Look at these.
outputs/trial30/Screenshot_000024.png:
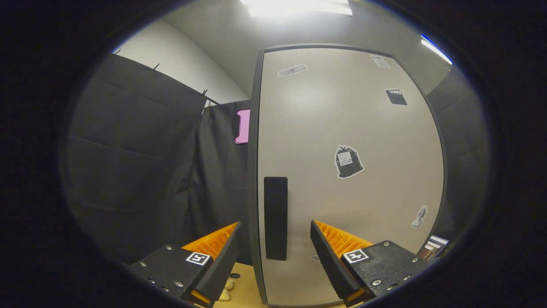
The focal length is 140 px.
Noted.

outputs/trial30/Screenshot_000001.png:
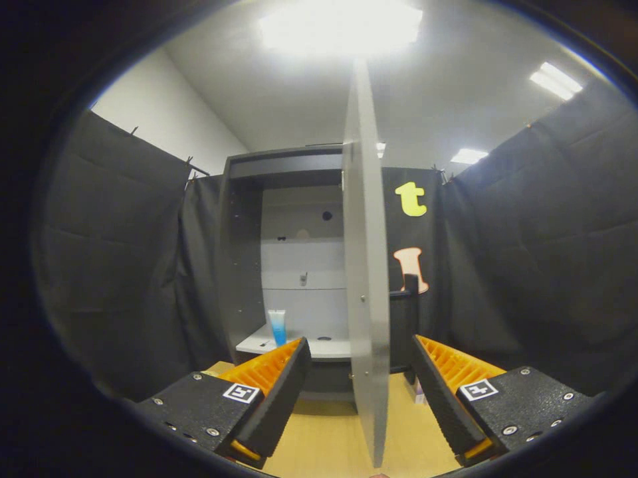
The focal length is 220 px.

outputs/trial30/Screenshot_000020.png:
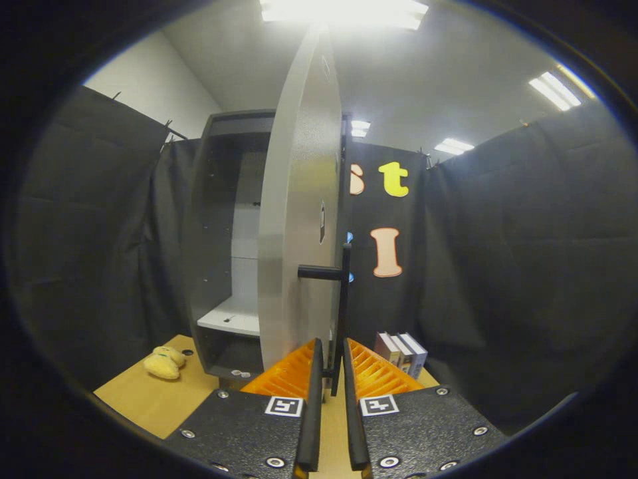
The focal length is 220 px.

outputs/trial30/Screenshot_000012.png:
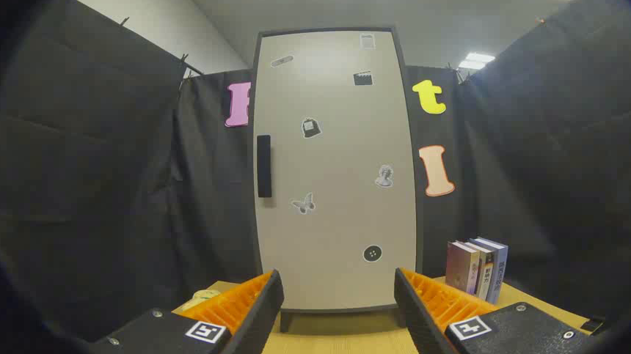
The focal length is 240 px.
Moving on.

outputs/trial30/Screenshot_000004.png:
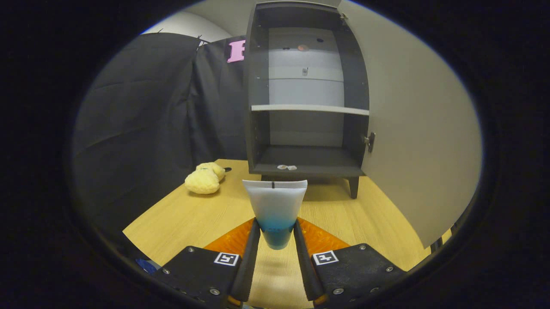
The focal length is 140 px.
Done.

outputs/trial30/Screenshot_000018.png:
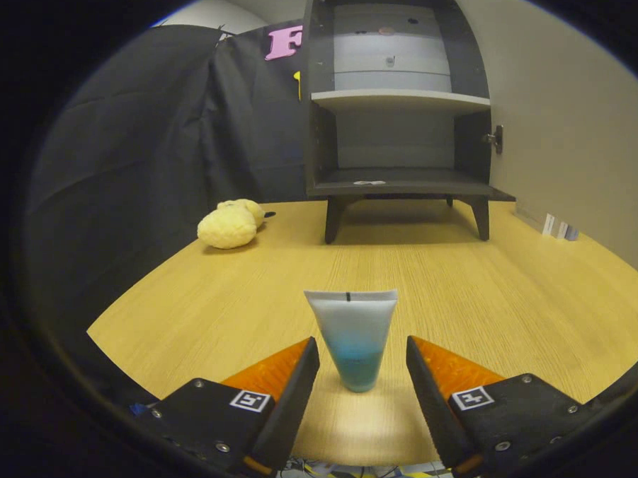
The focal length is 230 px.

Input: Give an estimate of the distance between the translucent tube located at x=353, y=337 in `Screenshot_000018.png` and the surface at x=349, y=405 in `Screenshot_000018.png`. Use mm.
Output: 104 millimetres.
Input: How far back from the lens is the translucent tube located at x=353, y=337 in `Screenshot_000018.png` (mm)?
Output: 111 millimetres.
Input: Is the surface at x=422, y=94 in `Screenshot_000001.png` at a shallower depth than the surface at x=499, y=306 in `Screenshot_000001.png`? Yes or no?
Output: No.
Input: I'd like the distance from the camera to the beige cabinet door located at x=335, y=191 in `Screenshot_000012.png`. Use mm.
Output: 485 millimetres.
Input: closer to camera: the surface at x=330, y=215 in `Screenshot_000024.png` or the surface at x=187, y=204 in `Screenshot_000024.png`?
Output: The surface at x=330, y=215 in `Screenshot_000024.png`.
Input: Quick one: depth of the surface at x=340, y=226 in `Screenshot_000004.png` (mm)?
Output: 298 millimetres.
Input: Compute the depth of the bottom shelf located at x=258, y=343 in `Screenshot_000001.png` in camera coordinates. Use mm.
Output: 567 millimetres.
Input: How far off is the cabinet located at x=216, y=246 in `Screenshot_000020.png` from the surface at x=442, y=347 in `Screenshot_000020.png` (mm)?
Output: 1143 millimetres.
